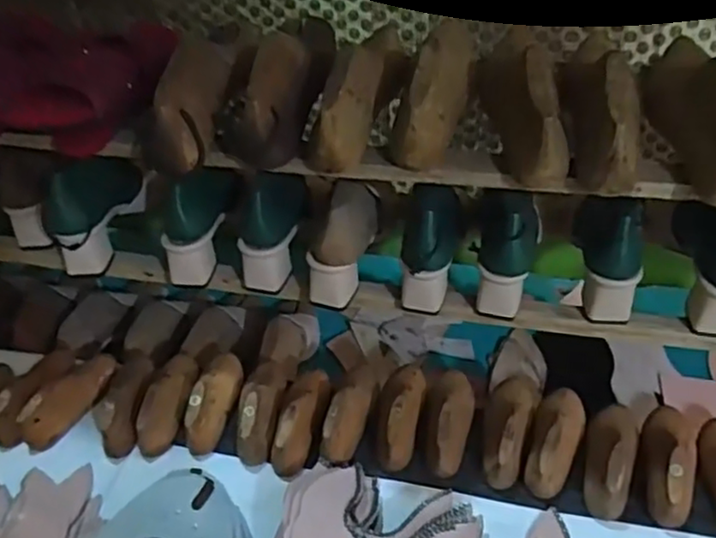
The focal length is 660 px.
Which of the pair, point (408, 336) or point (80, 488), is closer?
point (80, 488)

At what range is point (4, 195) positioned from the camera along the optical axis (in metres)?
0.828

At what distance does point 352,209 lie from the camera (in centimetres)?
72.2

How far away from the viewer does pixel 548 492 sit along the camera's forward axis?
0.666 m

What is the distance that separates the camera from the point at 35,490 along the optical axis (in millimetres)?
714

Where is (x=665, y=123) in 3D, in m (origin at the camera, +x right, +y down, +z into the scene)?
(0.293, -0.139, 0.630)

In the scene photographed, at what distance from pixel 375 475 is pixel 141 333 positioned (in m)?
0.417

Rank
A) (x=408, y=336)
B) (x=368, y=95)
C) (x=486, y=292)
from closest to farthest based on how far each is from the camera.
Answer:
(x=368, y=95) < (x=486, y=292) < (x=408, y=336)

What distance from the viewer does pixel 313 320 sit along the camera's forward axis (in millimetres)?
1048

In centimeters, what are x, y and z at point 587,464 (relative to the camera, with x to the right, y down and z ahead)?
(24.3, 20.7, 69.6)

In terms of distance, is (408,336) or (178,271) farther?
(408,336)

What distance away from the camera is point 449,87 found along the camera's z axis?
632mm

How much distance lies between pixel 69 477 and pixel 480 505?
45.8 cm

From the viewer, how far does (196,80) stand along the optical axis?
2.124ft

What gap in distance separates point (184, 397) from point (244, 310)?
29.7 centimetres

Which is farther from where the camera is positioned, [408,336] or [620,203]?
[408,336]

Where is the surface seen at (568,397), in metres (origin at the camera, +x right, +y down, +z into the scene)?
(0.239, 0.145, 0.750)

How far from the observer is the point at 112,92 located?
65.2 centimetres

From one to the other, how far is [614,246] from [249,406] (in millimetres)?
419

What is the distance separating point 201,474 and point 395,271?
0.295 metres

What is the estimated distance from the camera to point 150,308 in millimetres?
985

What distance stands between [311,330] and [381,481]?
34.8cm

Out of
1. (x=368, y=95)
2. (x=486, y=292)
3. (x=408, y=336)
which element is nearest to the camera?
(x=368, y=95)
